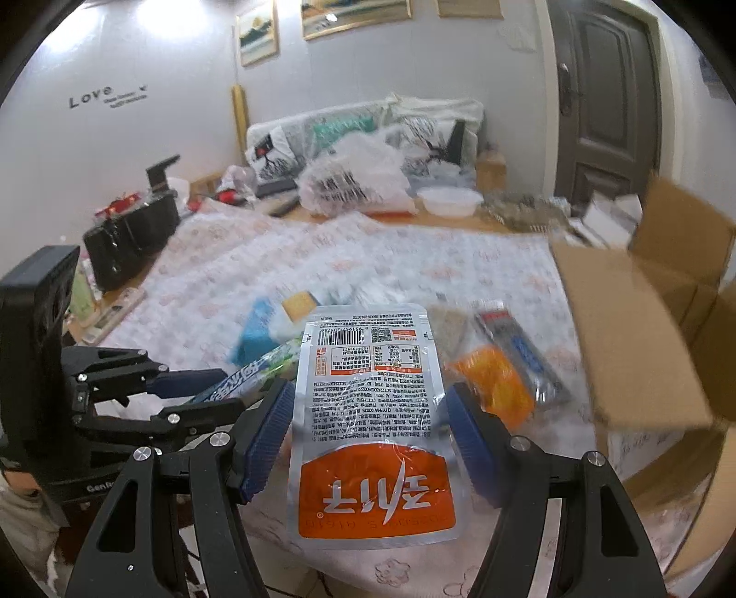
**white plastic bag visible? Format: JSON**
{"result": true}

**Which lies at a shorter distance from the camera: the orange packet at [495, 389] or the point at [398, 273]? Format: JSON**
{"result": "orange packet at [495, 389]"}

